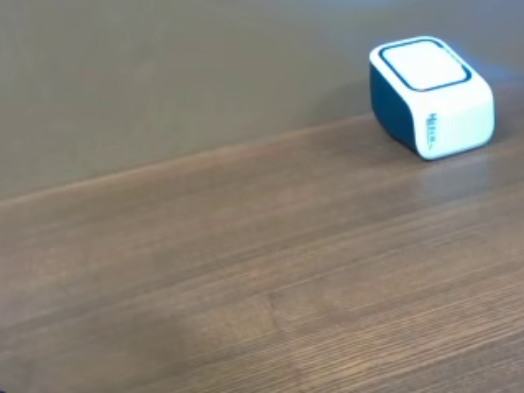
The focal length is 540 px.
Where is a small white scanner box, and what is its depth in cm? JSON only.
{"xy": [431, 94], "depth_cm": 50.5}
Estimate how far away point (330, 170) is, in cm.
53.7
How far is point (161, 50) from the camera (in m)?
0.555
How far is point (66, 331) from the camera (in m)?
0.379
